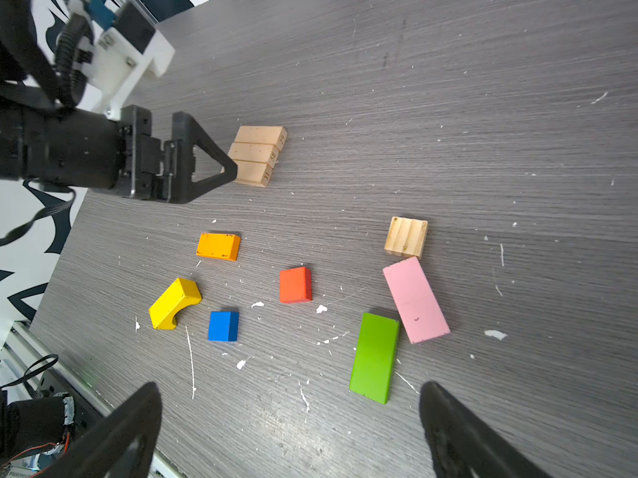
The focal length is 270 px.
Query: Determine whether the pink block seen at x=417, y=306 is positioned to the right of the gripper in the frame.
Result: yes
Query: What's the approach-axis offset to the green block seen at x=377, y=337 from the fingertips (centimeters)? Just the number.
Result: 9.8
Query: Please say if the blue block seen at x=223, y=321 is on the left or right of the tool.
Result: left
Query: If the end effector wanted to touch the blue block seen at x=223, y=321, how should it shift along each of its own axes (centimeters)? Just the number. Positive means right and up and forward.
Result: -7.1, -11.8, 16.3
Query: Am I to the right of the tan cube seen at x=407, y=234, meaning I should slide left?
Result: no
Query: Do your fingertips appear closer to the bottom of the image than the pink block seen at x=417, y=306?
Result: yes
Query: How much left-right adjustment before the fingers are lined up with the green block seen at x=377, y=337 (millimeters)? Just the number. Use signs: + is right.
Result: 72
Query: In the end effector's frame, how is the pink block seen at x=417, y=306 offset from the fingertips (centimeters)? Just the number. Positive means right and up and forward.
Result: 10.1, -5.0, 10.3
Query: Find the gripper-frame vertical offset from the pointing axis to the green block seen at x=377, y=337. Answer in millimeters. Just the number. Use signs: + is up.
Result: -76
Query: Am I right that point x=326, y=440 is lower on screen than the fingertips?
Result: yes
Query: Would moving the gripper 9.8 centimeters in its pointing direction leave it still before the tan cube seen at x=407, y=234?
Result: yes
